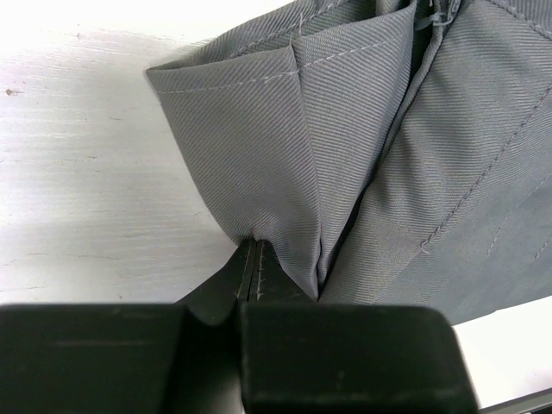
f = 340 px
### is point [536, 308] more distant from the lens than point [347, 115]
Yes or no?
yes

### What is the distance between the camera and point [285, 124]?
Close to 4.3 inches.

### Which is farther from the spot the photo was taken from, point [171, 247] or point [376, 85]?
Point [171, 247] is the more distant one.

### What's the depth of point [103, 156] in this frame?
4.4 inches or so.

